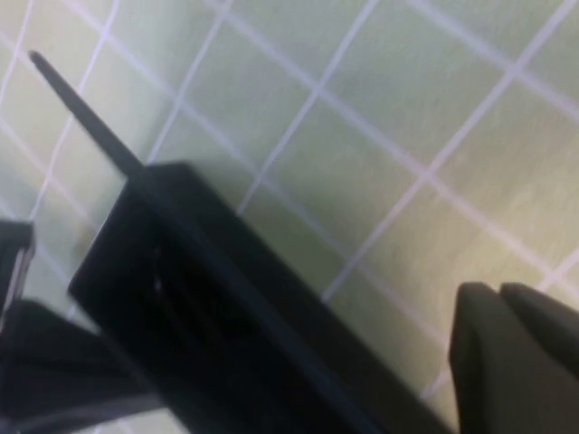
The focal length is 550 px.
[request] distance camera point (x=429, y=163)
[reply] 18.4 centimetres
[request] From the camera's viewpoint, is point (x=560, y=38) closer in than point (x=443, y=406)? Answer yes or no.
[reply] Yes
[request] How far into the scene is the spot seen at (x=182, y=299), counting from the camera?
[reply] 22.1 centimetres
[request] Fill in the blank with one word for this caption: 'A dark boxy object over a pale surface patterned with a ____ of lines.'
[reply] grid
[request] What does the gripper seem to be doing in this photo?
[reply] handling a black object
[request] how far away is point (x=255, y=169) from the camera in this shot
[reply] 21.6 centimetres
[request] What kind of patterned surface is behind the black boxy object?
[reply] a pale surface with grid lines
